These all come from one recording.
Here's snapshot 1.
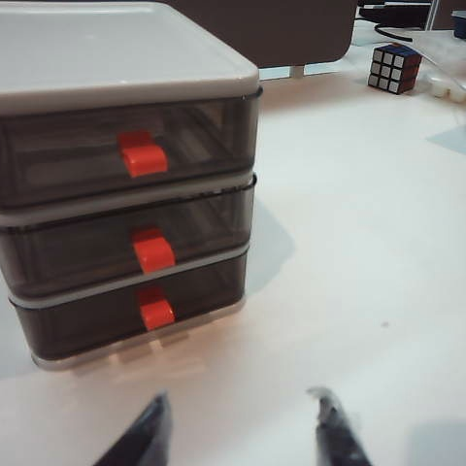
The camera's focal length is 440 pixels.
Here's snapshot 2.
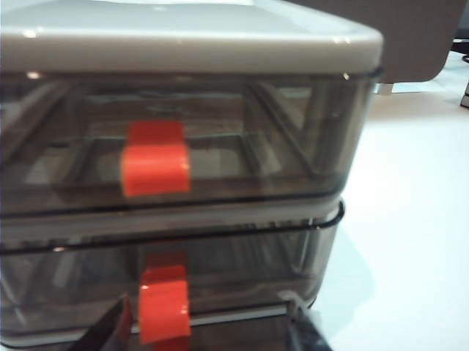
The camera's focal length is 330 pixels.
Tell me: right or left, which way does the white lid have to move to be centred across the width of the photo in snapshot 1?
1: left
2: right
2: right
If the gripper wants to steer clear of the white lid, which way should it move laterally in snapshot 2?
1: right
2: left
1: right
